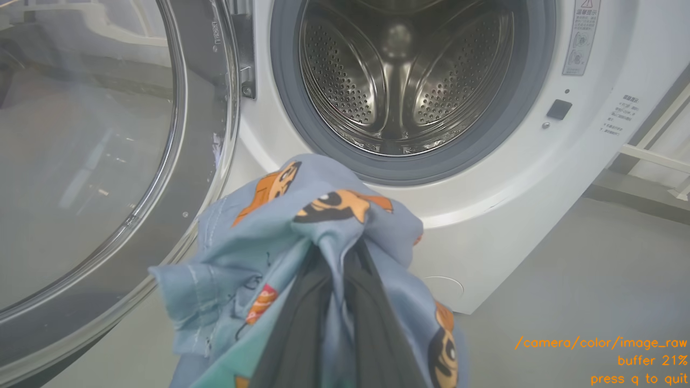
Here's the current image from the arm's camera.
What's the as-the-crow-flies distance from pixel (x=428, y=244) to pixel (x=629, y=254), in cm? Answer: 88.6
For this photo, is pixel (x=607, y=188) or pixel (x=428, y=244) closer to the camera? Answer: pixel (x=428, y=244)
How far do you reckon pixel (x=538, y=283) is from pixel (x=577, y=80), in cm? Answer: 58.2
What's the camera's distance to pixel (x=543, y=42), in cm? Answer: 27.0
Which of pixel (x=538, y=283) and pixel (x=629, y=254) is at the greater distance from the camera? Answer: pixel (x=629, y=254)
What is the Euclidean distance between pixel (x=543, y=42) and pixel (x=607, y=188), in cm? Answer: 121.8
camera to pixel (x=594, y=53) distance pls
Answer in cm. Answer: 26.7
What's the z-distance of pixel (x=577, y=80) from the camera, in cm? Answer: 28.6
